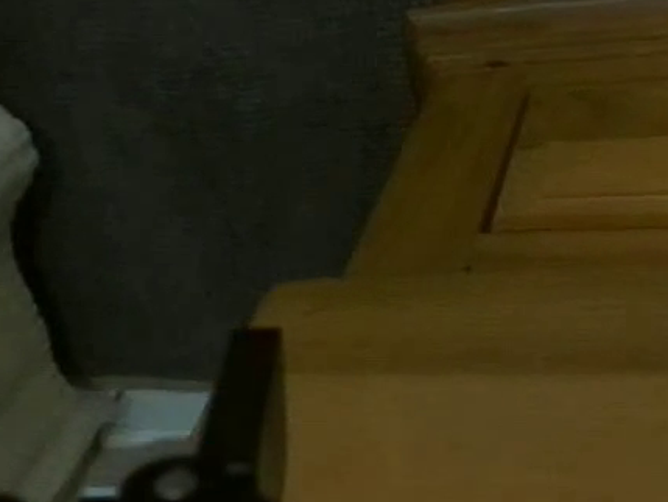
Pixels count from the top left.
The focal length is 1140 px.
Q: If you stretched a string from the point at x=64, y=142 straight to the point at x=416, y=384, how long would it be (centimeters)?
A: 85.5 centimeters
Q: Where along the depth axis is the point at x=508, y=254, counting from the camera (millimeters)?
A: 654 millimeters
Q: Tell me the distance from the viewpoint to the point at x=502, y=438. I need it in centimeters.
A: 30.5 centimeters
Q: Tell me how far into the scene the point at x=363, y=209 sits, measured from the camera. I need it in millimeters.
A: 1072 millimeters
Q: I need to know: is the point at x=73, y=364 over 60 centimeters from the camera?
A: Yes
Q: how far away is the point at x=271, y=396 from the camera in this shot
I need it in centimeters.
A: 13.9 centimeters
